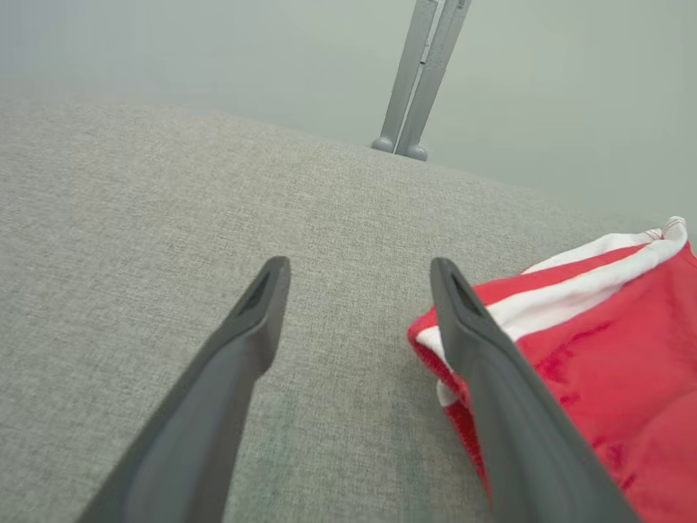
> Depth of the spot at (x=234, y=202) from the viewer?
around 23 cm
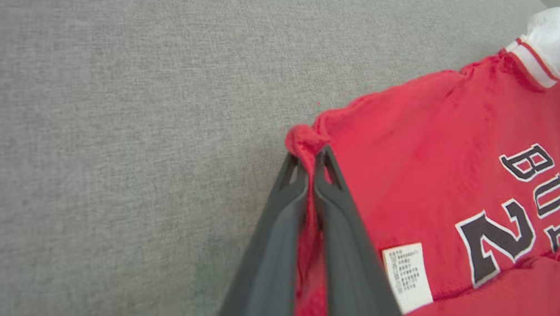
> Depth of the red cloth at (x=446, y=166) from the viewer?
around 19 cm
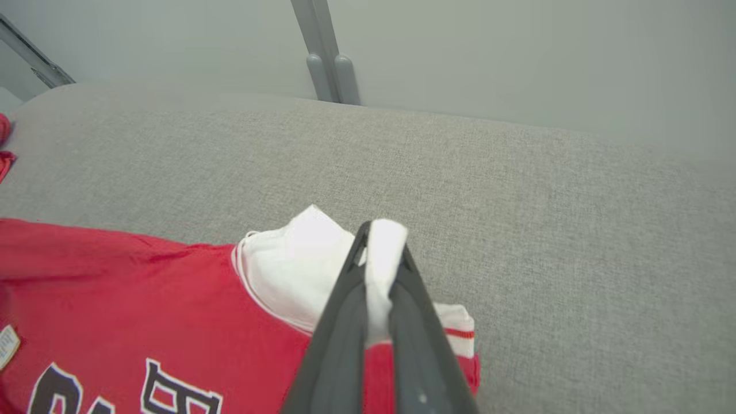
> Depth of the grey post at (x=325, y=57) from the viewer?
around 60 cm
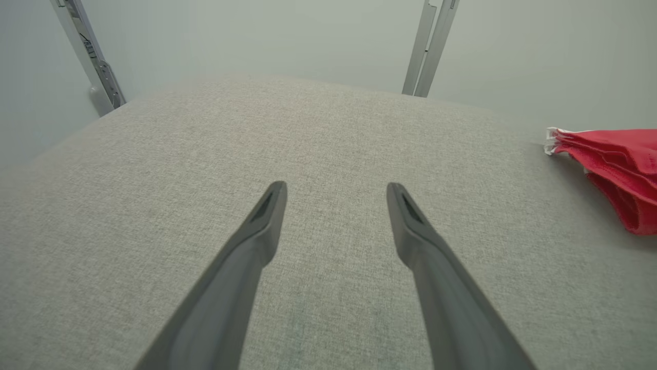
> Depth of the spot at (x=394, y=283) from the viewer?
around 17 cm
